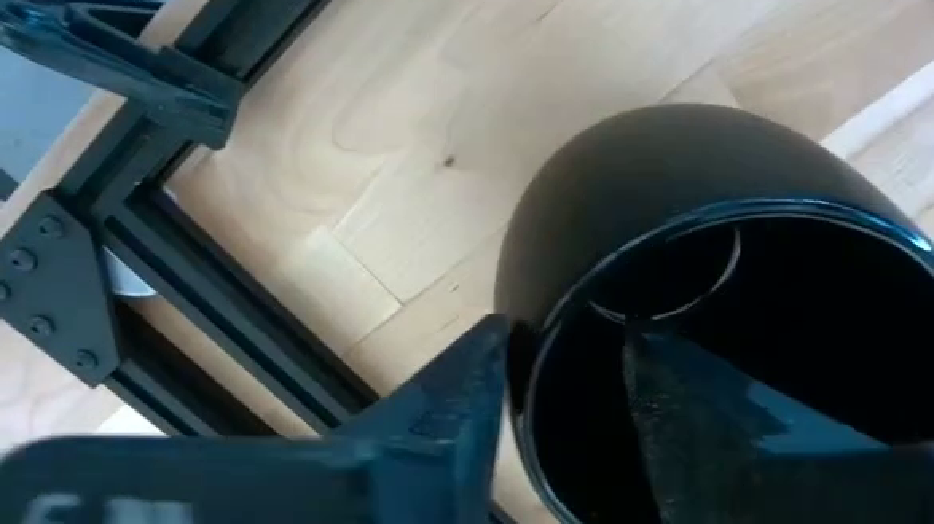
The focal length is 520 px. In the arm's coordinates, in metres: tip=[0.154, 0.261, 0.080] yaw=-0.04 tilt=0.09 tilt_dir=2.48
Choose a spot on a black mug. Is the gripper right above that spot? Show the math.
Black mug: pixel (695, 222)
Spot straight below the gripper: (562, 332)
Offset right in the picture ≈ 0.019 m
Offset up in the picture ≈ 0.031 m
Picture right, in the arm's axes = (cos(yaw), sin(yaw)) = (cos(-0.04), sin(-0.04)) = (0.999, -0.040)
Picture up, in the arm's axes = (-sin(yaw), cos(yaw)) = (0.040, 0.999)
Move = offset right × picture right + offset up × picture up = 0.019 × (0.999, -0.040) + 0.031 × (0.040, 0.999) = (0.020, 0.030) m
Goal = tip + move = (0.154, 0.261) + (0.020, 0.030) = (0.174, 0.291) m
Distance to move = √(0.020² + 0.030²) = 0.036 m
Lined up (within 0.02 m)? 0.036 ≥ 0.02, so no
